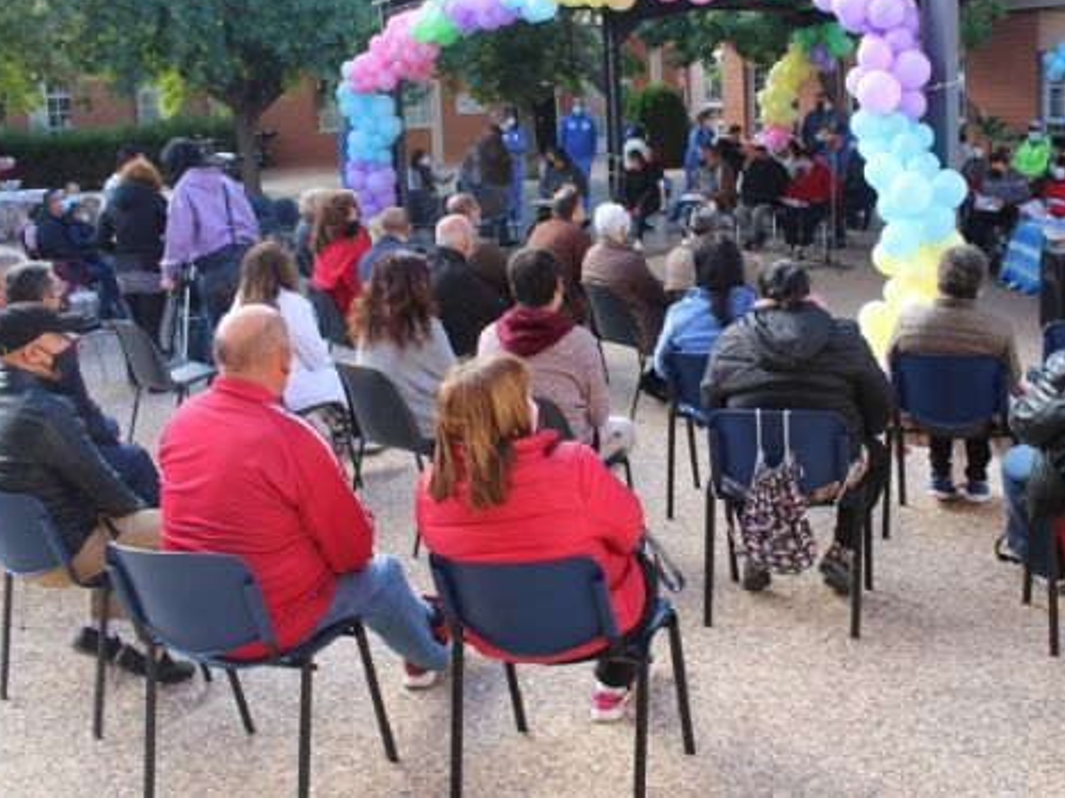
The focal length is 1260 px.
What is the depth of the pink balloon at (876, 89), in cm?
724.2
